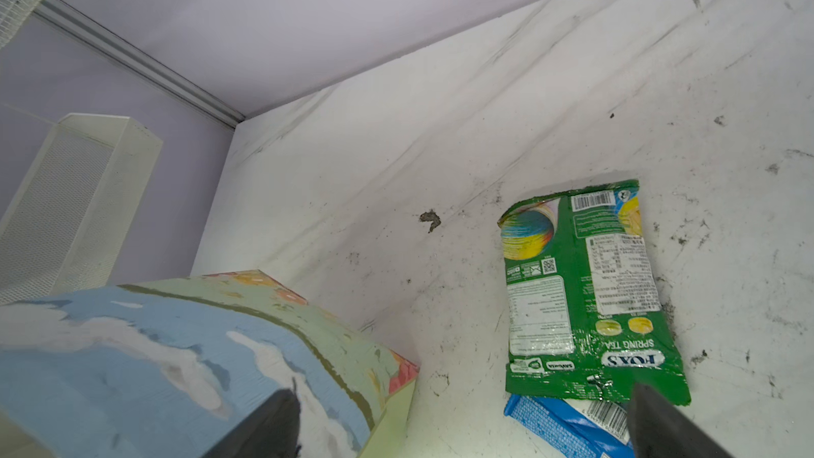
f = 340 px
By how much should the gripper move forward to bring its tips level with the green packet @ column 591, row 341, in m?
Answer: around 0.133 m
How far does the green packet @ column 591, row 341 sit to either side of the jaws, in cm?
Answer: right 10.7 cm
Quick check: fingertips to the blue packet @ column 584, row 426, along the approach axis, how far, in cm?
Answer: around 10.2 cm
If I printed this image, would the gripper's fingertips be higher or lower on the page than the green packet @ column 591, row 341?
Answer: lower
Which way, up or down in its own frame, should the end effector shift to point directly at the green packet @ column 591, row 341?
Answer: down
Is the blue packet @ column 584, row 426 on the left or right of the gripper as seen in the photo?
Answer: right
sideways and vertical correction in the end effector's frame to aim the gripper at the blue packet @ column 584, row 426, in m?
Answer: right 0.099 m and down 0.173 m
